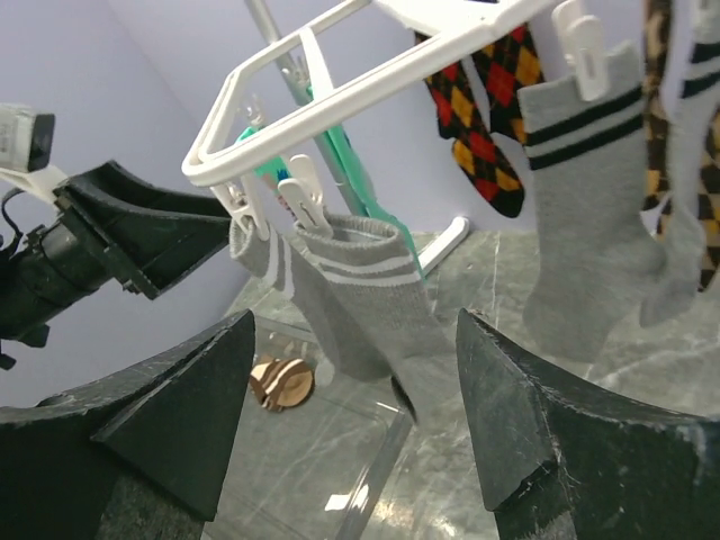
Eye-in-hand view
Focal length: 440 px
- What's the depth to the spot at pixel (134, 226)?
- 31.4 centimeters
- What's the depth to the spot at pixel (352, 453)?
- 62.1 centimeters
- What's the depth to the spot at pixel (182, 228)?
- 32.2 centimeters
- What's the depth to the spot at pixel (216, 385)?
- 11.3 centimeters
